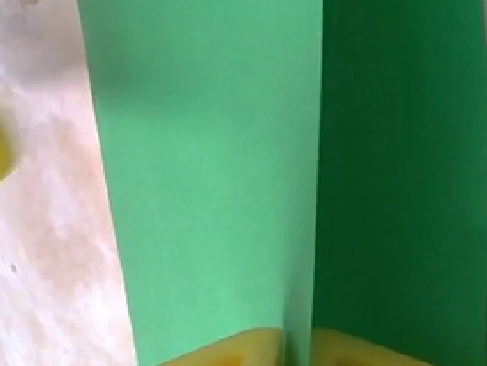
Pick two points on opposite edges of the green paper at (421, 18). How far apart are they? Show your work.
Physical size ≈ 1.9 cm
Endpoints: (326, 17), (482, 20)
Size in the image = √((482 − 326)² + (20 − 17)²) = 156 px
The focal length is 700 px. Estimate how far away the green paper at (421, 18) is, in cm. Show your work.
Distance from the camera = focal length × physical size / size in the image = 700 × 1.9 / 156 = 8.5 cm
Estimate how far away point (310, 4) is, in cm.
8.9
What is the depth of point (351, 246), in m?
0.091
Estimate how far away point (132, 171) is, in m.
0.143
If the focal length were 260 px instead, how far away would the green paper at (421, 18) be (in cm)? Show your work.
Distance from the camera = focal length × physical size / size in the image = 260 × 1.9 / 156 = 3.2 cm
